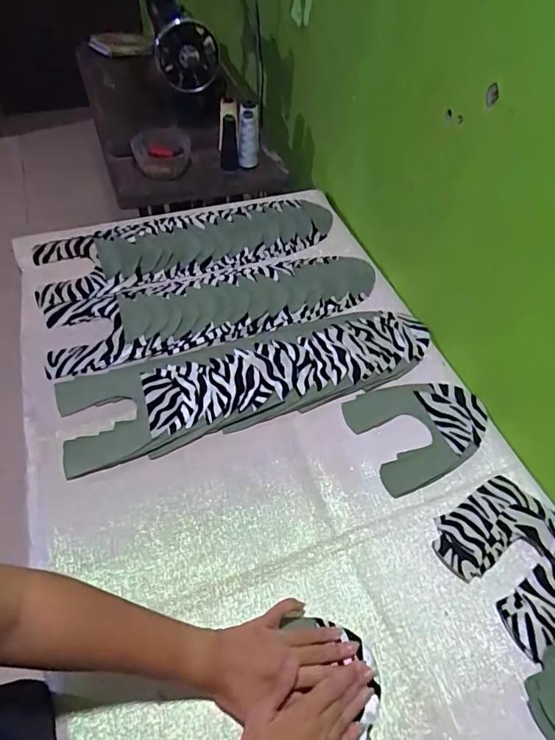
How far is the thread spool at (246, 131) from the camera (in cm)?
100.2
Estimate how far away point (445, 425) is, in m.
0.640
